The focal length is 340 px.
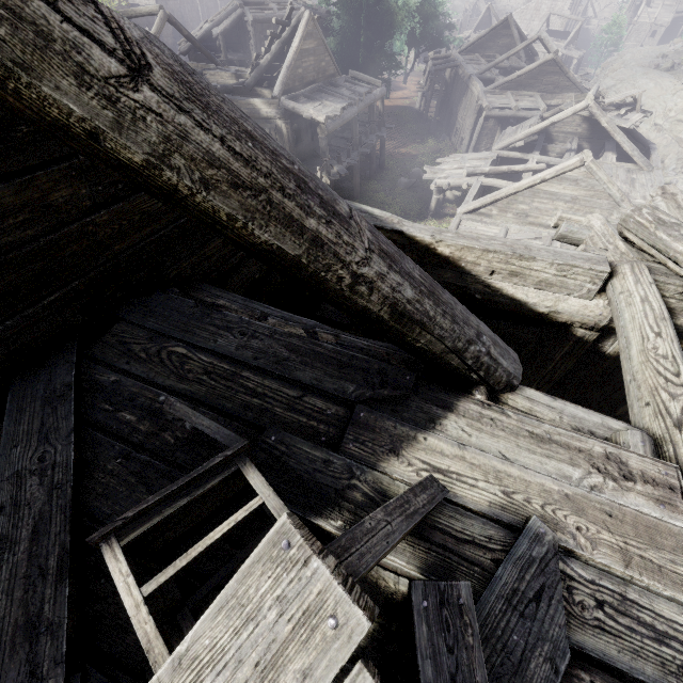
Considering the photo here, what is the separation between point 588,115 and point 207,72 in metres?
24.3

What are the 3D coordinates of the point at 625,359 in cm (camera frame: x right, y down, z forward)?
(258, 16, 310)

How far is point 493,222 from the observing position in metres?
16.2

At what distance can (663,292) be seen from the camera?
3.75m

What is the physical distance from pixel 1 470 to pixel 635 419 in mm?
4281

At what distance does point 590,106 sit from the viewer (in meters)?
18.8

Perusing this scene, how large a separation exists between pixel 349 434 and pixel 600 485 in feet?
4.96

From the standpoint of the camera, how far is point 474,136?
28156mm

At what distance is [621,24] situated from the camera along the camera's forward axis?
52.8 m

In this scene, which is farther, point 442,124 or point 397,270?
point 442,124

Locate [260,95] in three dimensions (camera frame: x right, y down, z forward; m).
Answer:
(-4.55, -13.88, 19.27)

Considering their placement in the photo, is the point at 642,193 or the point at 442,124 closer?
the point at 642,193

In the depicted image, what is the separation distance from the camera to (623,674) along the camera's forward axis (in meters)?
1.49

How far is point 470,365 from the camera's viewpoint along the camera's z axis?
90.0 inches

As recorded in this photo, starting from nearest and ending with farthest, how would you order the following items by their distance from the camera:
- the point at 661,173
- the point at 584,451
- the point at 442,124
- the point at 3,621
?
1. the point at 3,621
2. the point at 584,451
3. the point at 661,173
4. the point at 442,124

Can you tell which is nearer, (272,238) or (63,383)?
(272,238)

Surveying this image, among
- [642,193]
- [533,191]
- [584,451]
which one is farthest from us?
[642,193]

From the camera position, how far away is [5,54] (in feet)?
2.89

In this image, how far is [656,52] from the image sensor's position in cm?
3894

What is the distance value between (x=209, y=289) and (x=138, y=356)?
3.64 feet

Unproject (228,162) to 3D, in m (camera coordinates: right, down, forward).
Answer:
(-0.39, -0.62, 1.18)

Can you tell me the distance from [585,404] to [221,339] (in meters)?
5.66

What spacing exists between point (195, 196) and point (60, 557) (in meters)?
1.73
